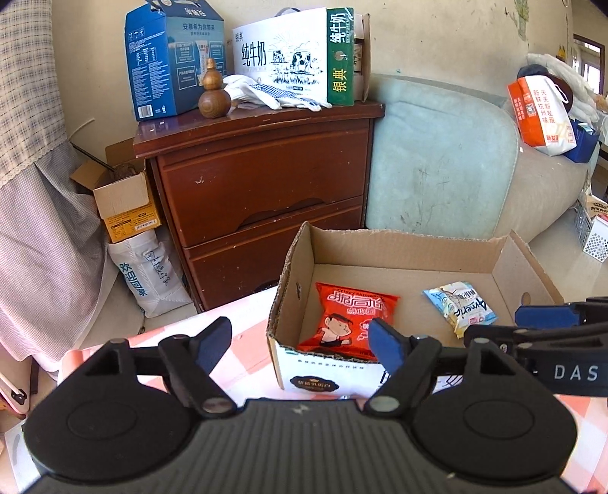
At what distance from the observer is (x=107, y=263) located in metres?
0.554

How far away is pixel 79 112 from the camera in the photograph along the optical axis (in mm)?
531

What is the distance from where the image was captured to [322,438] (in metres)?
0.049

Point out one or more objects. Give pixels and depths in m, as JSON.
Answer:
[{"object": "blue gift box", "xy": [170, 60], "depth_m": 0.418}, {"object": "pink checked tablecloth", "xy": [243, 364], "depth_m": 0.270}, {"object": "small wooden gourd", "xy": [214, 92], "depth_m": 0.394}, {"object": "reddish-brown wooden drawer cabinet", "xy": [262, 182], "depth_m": 0.508}]

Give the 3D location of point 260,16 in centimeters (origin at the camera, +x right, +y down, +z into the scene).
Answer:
(-11.4, -69.1, 59.9)

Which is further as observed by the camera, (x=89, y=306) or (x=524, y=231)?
(x=524, y=231)

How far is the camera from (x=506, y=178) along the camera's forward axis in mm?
353

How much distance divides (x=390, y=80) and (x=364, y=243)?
37.8 centimetres

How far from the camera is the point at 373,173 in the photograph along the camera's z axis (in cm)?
62.6

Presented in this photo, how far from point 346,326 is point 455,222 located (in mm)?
343

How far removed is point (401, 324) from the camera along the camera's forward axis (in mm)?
292

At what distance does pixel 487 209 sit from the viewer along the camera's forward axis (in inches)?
15.54

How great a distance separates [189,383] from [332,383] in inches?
6.97

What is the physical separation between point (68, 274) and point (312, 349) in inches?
20.01

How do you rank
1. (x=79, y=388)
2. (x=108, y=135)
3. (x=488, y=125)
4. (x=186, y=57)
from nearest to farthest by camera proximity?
(x=79, y=388), (x=488, y=125), (x=186, y=57), (x=108, y=135)

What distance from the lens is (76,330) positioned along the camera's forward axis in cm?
46.0

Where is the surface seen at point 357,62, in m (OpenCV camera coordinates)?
(0.113, -0.383, 0.459)

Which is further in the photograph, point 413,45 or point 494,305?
point 413,45
